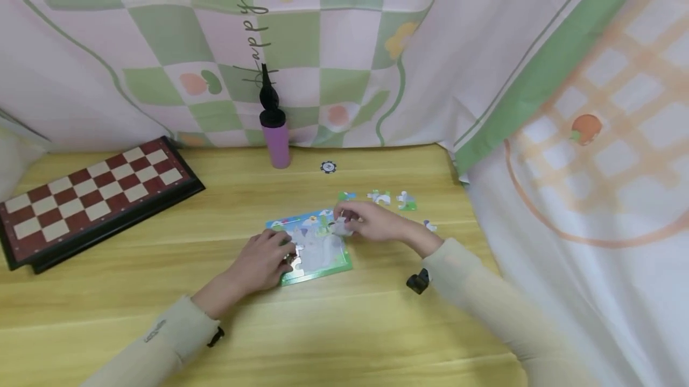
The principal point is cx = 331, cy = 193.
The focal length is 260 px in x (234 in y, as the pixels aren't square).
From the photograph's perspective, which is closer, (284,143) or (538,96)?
(538,96)

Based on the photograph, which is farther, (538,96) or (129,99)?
(129,99)

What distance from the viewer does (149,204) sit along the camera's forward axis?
1.693 feet

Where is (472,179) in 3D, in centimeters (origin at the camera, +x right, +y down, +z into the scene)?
(32.9, -3.6, 59.9)

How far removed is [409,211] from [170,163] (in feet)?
1.785

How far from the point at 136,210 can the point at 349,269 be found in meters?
0.443

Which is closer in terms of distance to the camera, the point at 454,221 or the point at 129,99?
the point at 129,99

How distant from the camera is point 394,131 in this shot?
1.995ft

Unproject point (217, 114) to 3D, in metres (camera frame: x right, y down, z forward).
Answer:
(-0.229, -0.177, 0.517)

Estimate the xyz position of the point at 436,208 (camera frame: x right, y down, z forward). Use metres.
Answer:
(0.243, 0.039, 0.598)

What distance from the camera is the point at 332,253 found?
522mm

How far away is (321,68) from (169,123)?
0.351m

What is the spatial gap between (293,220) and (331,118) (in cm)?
25.8

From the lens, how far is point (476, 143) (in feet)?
1.815

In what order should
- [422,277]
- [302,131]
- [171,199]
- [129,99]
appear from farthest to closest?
[302,131] > [171,199] > [129,99] > [422,277]

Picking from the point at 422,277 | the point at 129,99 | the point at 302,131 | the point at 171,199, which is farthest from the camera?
the point at 302,131

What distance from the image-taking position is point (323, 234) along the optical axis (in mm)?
546

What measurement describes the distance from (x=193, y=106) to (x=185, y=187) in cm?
18.8

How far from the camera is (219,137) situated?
0.591m

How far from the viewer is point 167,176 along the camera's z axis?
21.18 inches

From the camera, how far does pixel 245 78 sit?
431mm

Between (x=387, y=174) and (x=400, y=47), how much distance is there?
1.037 ft

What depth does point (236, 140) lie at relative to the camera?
0.605 meters
